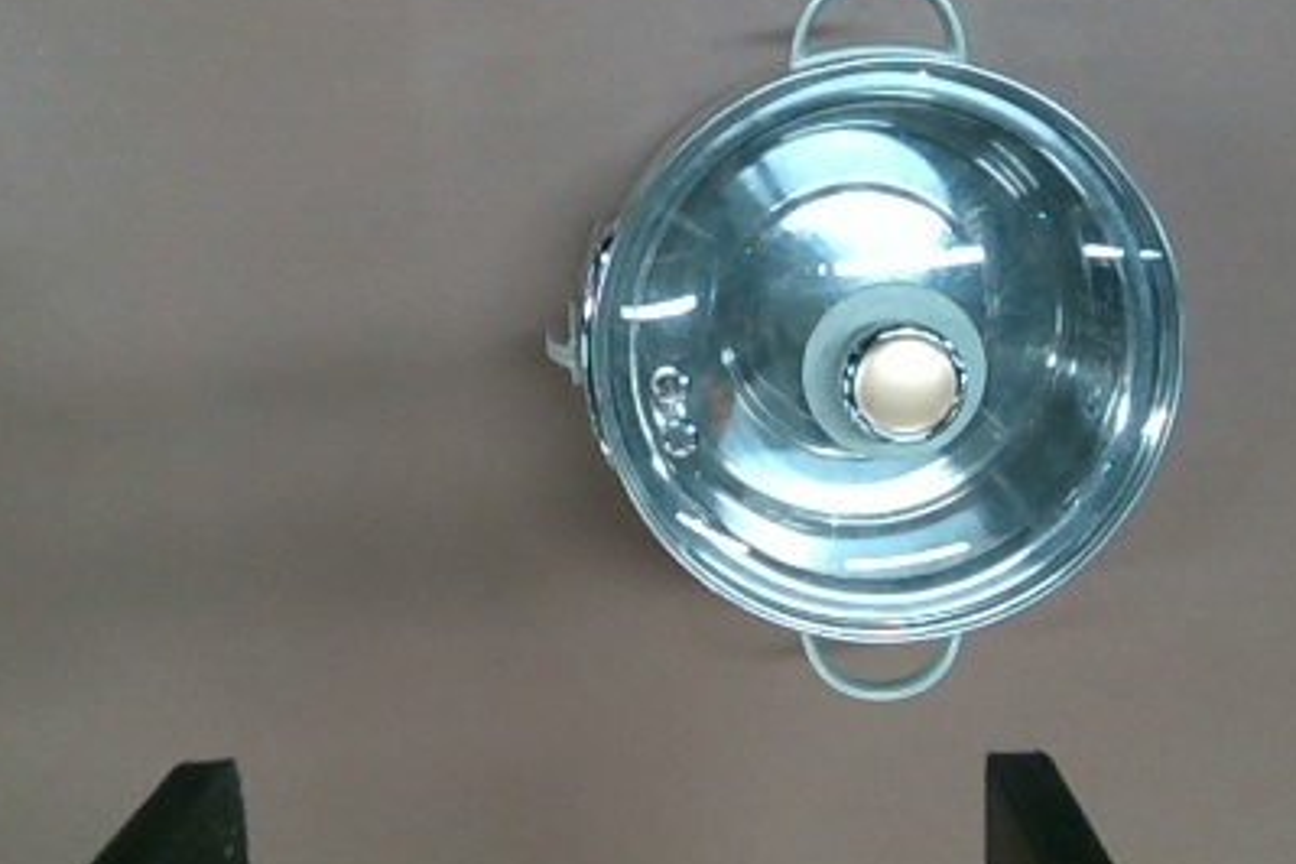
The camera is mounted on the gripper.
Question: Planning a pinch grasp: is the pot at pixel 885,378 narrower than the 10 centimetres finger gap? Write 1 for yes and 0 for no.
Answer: 0

